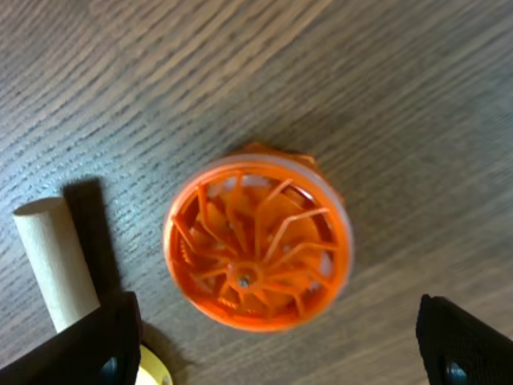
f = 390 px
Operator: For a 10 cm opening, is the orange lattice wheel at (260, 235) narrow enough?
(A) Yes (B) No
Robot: A
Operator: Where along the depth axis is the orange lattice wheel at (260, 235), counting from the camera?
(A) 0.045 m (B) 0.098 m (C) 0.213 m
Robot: B
